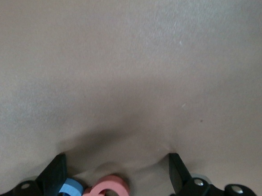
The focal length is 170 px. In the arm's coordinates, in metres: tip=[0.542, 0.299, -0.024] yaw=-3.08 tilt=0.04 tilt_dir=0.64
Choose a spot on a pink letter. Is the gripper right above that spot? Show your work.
Pink letter: pixel (108, 190)
Where the gripper would land: (117, 157)
Error right in the image ~ -0.006 m
Error up in the image ~ -0.021 m
Image right, in the arm's axes = (cos(yaw), sin(yaw)) = (cos(-3.08), sin(-3.08)) = (-0.998, -0.062)
Image up, in the arm's axes = (-sin(yaw), cos(yaw)) = (0.062, -0.998)
Move = error right * image right + error up * image up = -0.006 * (-0.998, -0.062) + (-0.021) * (0.062, -0.998) = (0.005, 0.021) m
Target = tip + move = (0.542, 0.299) + (0.005, 0.021) = (0.547, 0.320) m
Length of the move = sqrt(0.005**2 + 0.021**2) = 0.022 m
Lined up (within 0.02 m)? 0.022 >= 0.02, so no
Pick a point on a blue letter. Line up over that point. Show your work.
Blue letter: pixel (69, 191)
Where the gripper would land: (117, 157)
Error right in the image ~ -0.037 m
Error up in the image ~ -0.017 m
Image right, in the arm's axes = (cos(yaw), sin(yaw)) = (cos(-3.08), sin(-3.08)) = (-0.998, -0.062)
Image up, in the arm's axes = (-sin(yaw), cos(yaw)) = (0.062, -0.998)
Move = error right * image right + error up * image up = -0.037 * (-0.998, -0.062) + (-0.017) * (0.062, -0.998) = (0.036, 0.019) m
Target = tip + move = (0.542, 0.299) + (0.036, 0.019) = (0.578, 0.318) m
Length of the move = sqrt(0.036**2 + 0.019**2) = 0.041 m
Already lined up (within 0.02 m)? 0.041 >= 0.02, so no
